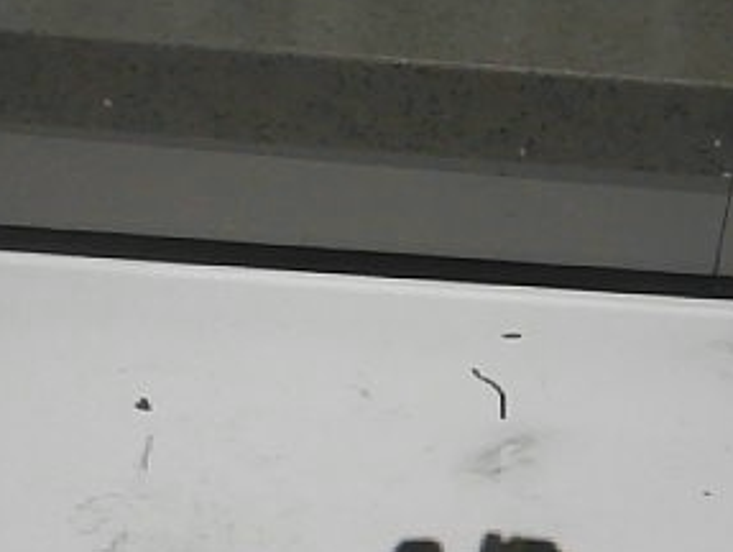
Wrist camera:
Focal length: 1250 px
Okay, how far behind the point at (279, 428) does the point at (144, 246) sit?
A: 228 millimeters
B: 116 millimeters
-> B
Where along the depth axis is the point at (703, 405), counting from the camera?
A: 130 millimeters
B: 461 millimeters
C: 245 millimeters
D: 867 millimeters
-> B
What distance separates the point at (381, 77) from the camera?
A: 1104 millimeters
B: 5241 millimeters
C: 2405 millimeters
D: 507 millimeters
-> D
